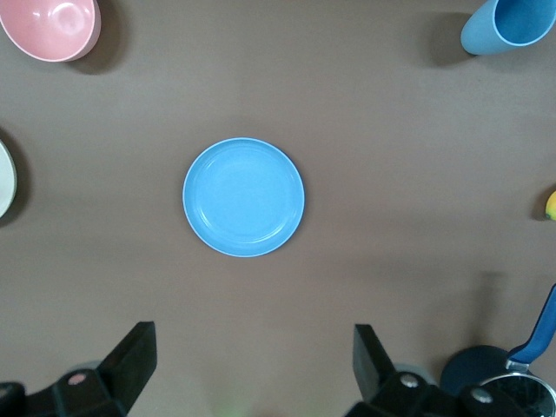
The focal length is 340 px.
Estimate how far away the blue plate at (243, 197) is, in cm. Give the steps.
True size ≈ 20.0 cm
Edges: (182, 197), (304, 197)
Apparent size = 304 − 182 = 122 px
Distance from the camera = focal length × true size / apparent size = 340 × 20.0 / 122 = 55.7 cm
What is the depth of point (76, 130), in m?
0.550
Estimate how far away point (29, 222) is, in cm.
58.6
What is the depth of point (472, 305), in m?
0.601
